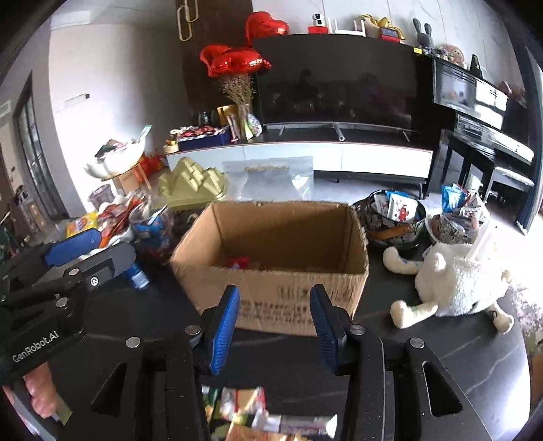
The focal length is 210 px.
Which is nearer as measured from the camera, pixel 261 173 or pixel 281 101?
pixel 261 173

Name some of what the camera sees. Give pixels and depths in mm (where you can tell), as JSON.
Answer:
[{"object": "white plush toy", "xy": [455, 282]}, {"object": "cardboard box", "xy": [272, 258], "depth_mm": 392}, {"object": "red packet", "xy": [239, 261], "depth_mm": 382}, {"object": "dark table", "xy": [441, 346]}]

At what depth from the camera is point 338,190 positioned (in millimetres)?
1438

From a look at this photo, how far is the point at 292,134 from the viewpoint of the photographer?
1338 millimetres

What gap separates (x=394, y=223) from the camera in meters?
0.378

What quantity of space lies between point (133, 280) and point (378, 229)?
538 millimetres

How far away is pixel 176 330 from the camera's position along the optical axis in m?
0.316

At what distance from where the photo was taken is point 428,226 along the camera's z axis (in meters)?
0.429

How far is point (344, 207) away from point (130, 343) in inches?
11.97

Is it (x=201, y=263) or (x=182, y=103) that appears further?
(x=182, y=103)

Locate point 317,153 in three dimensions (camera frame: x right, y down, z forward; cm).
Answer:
(26.8, -50.5, 124.0)

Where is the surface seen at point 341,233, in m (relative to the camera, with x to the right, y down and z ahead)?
(0.111, 0.001, 0.333)

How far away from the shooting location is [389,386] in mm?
207

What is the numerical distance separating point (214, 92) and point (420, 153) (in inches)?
62.43

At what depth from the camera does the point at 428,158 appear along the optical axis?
107.0cm

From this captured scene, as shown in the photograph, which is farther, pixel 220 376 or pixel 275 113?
pixel 275 113

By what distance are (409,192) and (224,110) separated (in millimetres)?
1535

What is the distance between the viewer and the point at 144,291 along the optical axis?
388 millimetres
